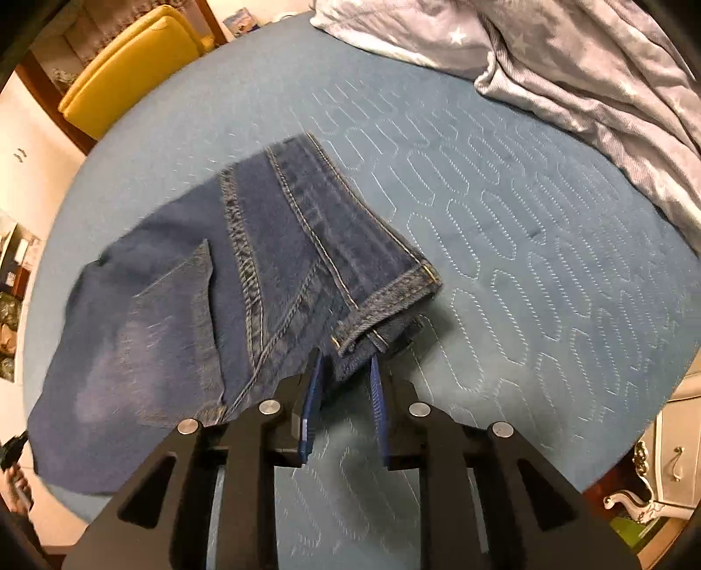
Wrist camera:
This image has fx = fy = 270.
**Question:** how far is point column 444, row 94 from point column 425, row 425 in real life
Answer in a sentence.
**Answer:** My estimate is 14.0 inches.

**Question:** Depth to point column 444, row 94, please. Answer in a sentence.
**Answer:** It's roughly 10.2 inches from the lens.

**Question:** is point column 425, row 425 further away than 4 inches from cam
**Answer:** no

